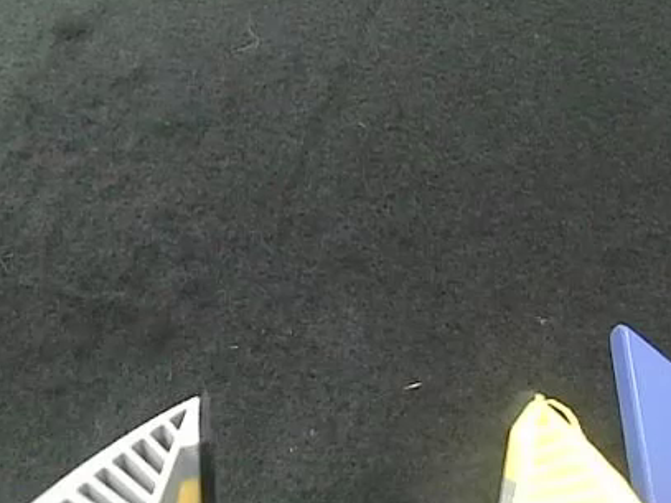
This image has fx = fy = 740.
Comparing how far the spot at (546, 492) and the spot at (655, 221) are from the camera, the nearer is the spot at (546, 492).
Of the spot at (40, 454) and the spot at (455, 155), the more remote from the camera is the spot at (455, 155).
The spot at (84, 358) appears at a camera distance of 191 millimeters.
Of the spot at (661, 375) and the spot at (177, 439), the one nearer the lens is the spot at (177, 439).
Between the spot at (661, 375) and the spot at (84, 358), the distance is 145 millimeters.
